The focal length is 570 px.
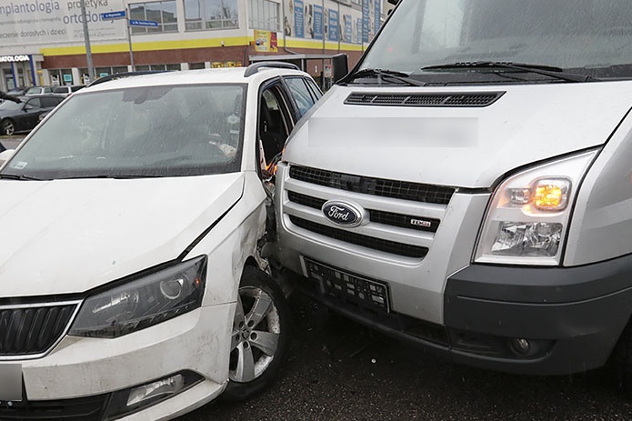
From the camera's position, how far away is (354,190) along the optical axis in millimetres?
2719

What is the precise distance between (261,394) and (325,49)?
57075mm

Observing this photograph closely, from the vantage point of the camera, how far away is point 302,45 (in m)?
52.0

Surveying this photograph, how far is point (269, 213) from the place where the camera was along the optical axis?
338cm

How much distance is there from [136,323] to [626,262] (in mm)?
1957

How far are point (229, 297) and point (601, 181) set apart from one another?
1558 mm

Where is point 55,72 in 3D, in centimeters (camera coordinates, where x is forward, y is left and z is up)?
(4536, 2128, 1132)

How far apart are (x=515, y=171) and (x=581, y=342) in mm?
724

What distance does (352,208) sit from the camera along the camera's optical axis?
2.65 metres

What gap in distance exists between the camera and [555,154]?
226 cm

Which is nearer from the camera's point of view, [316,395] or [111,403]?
[111,403]

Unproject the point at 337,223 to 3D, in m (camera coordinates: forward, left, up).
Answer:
(2.72, -0.10, -0.06)

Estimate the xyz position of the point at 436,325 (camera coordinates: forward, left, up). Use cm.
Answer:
(250, -53, -51)

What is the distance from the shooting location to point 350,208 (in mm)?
2658

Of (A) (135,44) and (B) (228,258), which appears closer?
(B) (228,258)

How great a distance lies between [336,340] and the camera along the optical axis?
3503 mm

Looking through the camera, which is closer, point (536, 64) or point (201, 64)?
point (536, 64)

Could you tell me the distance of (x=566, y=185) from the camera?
7.24 feet

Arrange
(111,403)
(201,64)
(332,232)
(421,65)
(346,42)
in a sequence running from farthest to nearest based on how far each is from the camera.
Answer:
(346,42)
(201,64)
(421,65)
(332,232)
(111,403)

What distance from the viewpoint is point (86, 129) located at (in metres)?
3.66

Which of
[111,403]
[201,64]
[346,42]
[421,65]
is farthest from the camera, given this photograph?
[346,42]

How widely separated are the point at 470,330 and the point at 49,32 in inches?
1956

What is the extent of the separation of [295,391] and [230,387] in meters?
0.41
